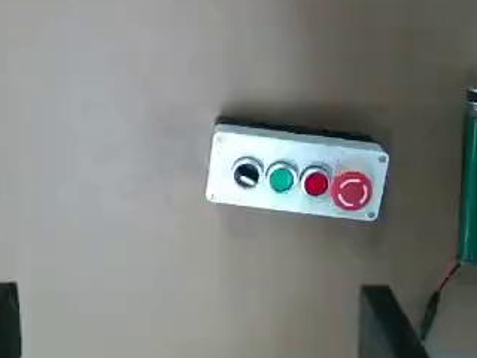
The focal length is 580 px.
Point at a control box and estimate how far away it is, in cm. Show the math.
Pixel: (267, 169)
Endpoints: (209, 161), (383, 183)
Apparent size = √((383 − 209)² + (183 − 161)²) = 175 px
Physical size ≈ 17.0 cm
Distance = focal length × physical size / apparent size = 580 × 17.0 / 175 = 56.3 cm
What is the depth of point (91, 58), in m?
0.602
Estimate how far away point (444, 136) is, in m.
0.622
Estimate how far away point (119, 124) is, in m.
0.616
